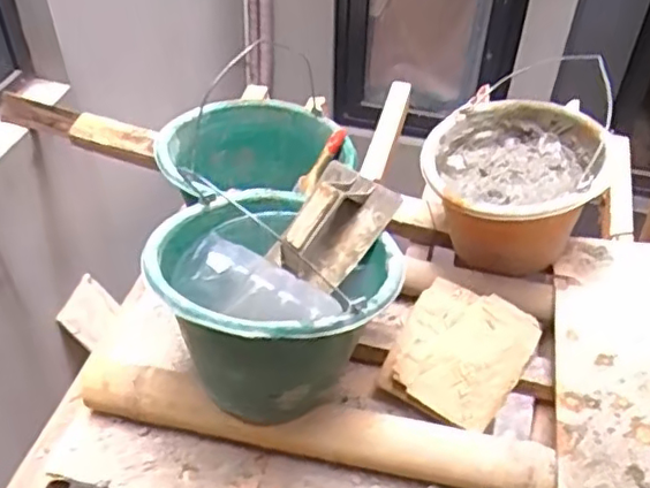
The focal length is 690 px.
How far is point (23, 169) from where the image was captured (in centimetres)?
134.5

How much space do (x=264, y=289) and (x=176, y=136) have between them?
13.73 inches

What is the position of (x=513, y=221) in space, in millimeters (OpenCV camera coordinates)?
(234, -28, 864)

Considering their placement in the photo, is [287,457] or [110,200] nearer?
[287,457]

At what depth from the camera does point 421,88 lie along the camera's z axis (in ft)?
7.61

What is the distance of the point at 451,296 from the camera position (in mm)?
897

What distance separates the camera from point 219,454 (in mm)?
812

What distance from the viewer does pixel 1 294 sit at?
4.735ft

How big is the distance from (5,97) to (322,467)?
38.32 inches

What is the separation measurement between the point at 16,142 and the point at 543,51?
1548 mm

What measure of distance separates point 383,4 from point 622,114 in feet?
3.32

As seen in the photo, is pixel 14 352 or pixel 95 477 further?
pixel 14 352

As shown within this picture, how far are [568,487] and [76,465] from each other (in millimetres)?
546

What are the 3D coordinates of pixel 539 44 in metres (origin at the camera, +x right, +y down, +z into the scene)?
(0.660, -0.614, 2.133)

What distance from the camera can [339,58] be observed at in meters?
2.46

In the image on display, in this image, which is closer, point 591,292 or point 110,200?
point 591,292

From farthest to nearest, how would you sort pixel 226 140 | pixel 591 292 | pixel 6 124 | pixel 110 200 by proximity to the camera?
1. pixel 110 200
2. pixel 6 124
3. pixel 226 140
4. pixel 591 292

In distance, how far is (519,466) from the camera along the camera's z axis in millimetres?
738

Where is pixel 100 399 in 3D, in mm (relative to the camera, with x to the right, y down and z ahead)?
(-265, 185, 821)

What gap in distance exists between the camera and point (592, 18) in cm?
205.5

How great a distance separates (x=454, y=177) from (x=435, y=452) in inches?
15.04

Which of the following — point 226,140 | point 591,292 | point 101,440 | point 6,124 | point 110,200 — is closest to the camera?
point 101,440

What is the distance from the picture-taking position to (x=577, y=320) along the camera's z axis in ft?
2.90
